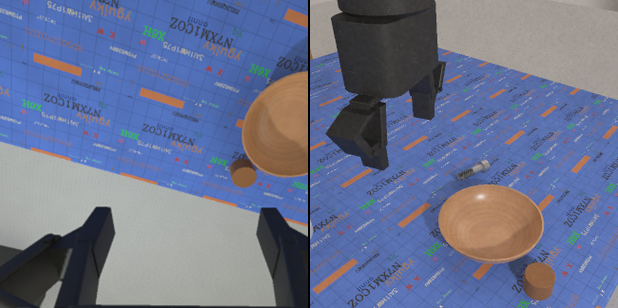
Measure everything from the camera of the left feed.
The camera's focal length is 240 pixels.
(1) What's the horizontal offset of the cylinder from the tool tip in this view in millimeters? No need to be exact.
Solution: For the cylinder: 98 mm to the right.
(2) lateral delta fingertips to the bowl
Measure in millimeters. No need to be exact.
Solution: 186 mm to the right, roughly.
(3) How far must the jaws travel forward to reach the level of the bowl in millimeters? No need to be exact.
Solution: 276 mm from the fingertips.
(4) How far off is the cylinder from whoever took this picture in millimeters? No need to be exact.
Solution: Approximately 413 mm.
